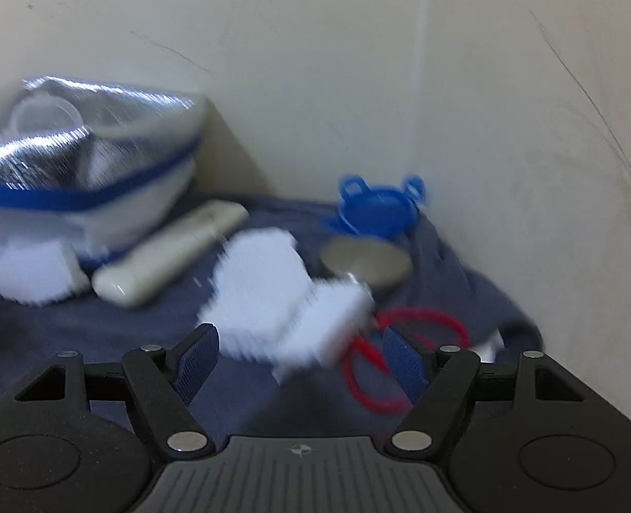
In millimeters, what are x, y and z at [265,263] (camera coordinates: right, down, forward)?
(-37, 5, 289)

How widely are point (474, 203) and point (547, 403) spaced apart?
0.271m

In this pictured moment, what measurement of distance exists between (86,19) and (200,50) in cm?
18.1

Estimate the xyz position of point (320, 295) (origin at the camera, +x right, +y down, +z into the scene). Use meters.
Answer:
(0.004, 0.026, 0.260)

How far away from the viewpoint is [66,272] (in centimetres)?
24.9

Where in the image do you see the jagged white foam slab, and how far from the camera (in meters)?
(285, 296), 0.257 meters

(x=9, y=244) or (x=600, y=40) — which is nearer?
(x=600, y=40)

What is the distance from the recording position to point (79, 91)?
400 millimetres

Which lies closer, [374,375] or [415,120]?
[374,375]

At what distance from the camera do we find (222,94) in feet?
1.486

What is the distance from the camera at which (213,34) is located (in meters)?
0.411

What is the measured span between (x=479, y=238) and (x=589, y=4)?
0.202m

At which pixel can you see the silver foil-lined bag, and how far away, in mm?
(52, 155), 220 mm

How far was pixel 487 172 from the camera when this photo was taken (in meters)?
0.284

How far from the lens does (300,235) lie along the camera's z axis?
1.198 feet

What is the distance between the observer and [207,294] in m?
0.286

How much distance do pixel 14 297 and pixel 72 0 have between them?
41.2 cm

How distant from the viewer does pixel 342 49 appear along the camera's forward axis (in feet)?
1.402

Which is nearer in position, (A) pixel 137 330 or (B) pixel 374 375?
(B) pixel 374 375
